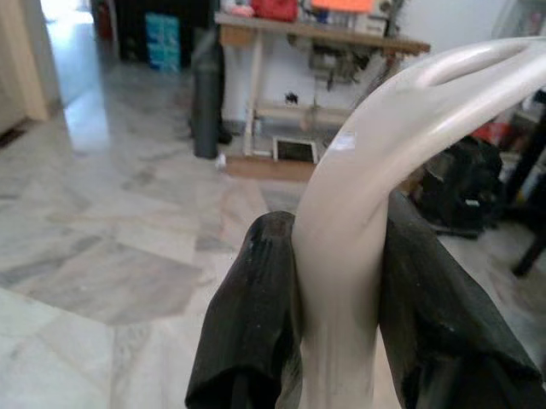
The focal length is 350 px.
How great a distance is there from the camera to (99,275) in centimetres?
105.1

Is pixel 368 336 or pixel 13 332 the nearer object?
pixel 368 336

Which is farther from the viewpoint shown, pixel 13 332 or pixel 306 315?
pixel 13 332

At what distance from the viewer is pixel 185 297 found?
1.022 metres

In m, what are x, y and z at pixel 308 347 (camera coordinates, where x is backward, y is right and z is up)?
(-0.082, 0.008, -0.035)

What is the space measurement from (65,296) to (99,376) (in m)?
0.275

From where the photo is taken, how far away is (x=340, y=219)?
2.48 inches

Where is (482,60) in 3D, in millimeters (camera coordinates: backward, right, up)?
(-63, 38, 25)

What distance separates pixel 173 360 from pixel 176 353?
1.8 centimetres

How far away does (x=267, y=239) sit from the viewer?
7.5 cm

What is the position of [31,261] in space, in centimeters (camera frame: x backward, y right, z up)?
(-106.1, -74.4, -18.9)

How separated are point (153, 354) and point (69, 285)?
1.145 ft

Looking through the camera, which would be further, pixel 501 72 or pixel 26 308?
pixel 26 308

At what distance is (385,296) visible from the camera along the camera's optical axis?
6.9cm

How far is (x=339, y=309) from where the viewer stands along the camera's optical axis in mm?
74

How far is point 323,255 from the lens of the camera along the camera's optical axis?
0.222 feet

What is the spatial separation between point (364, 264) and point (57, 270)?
3.951ft

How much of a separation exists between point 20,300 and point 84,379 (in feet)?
1.039

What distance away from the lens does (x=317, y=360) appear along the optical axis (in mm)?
84

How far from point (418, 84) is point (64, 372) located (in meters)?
1.010

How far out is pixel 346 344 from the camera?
8.0 cm
